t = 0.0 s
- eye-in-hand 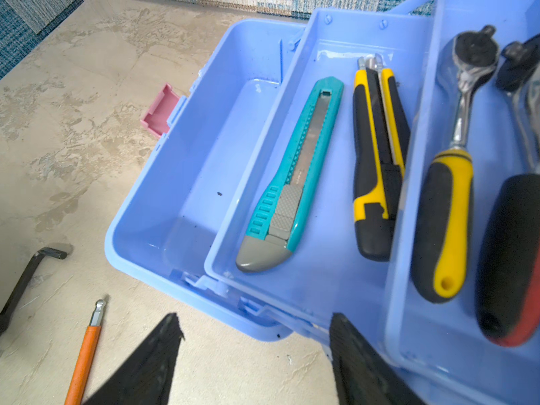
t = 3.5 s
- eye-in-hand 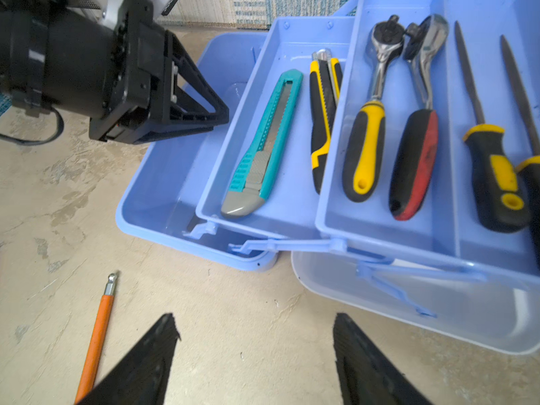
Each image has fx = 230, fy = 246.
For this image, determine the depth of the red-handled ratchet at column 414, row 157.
13.1 cm
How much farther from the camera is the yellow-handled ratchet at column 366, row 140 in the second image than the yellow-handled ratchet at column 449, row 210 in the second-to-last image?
3.7 cm
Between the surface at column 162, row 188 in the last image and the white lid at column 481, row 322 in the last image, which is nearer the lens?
the white lid at column 481, row 322 in the last image
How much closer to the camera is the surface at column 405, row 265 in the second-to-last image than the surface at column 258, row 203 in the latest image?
8.4 cm
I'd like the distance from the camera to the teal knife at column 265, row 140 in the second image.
19.8 cm
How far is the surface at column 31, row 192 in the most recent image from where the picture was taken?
32.6 cm
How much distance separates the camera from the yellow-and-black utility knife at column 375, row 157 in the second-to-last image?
15.3 cm
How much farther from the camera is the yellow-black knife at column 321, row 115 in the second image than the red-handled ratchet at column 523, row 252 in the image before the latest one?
10.4 cm
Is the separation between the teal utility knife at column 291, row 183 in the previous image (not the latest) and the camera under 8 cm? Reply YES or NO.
NO
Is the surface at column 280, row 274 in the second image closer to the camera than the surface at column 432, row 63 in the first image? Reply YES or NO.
NO
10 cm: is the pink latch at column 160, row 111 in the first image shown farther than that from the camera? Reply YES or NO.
YES
